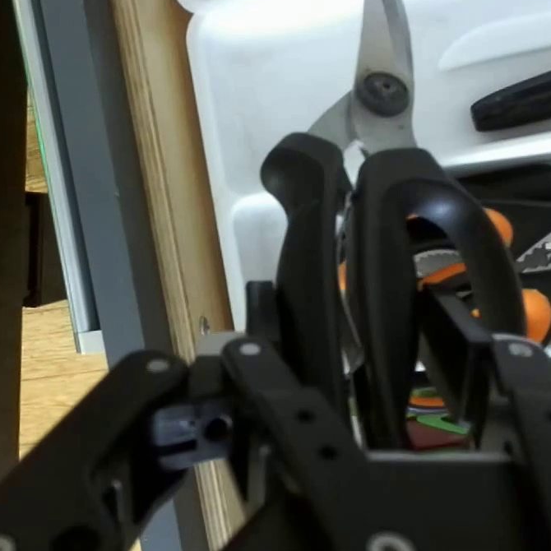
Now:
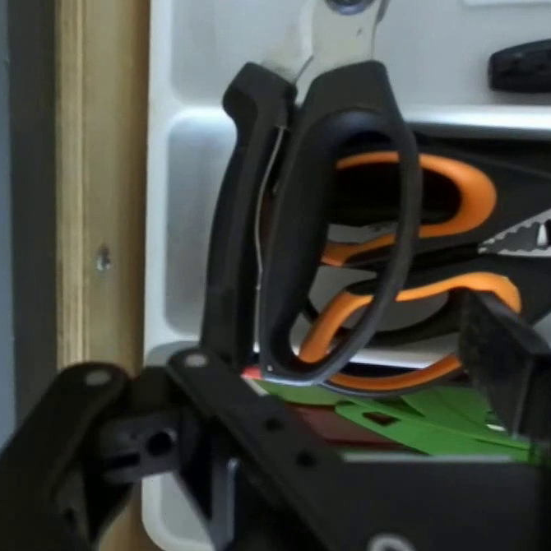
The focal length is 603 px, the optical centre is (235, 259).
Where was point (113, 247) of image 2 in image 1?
[209, 316]
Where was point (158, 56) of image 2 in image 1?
[213, 164]
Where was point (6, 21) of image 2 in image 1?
[110, 168]
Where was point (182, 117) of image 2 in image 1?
[240, 205]
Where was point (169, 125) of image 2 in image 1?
[232, 213]
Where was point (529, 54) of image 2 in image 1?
[501, 99]
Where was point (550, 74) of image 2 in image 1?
[521, 110]
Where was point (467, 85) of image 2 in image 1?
[458, 132]
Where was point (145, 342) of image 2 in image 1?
hidden
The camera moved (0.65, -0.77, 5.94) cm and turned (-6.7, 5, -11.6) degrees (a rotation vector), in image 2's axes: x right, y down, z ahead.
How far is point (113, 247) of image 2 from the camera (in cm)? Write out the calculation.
In image 1: (209, 316)
Lens distortion: small
Corrected for the turn = (209, 316) rotated by (6.7, -5, 11.6) degrees = (153, 234)
Parallax in x = 153 − 113 = 40 px
Pixels from centre = 153 − 235 = -82 px
Depth = (focal length × move right − pixels from centre × move ahead) / parallax = (603 × 0.65 − (-82) × 5.94) / 40 = (391.95 − (-487.08)) / 40 = 879.03 / 40 = 22.0 cm
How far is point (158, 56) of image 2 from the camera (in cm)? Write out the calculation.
In image 1: (213, 164)
Lens distortion: small
Corrected for the turn = (213, 164) rotated by (6.7, -5, 11.6) degrees = (187, 82)
Parallax in x = 187 − 158 = 29 px
Pixels from centre = 187 − 235 = -48 px
Depth = (focal length × move right − pixels from centre × move ahead) / parallax = (603 × 0.65 − (-48) × 5.94) / 29 = (391.95 − (-285.12)) / 29 = 677.07 / 29 = 23.3 cm
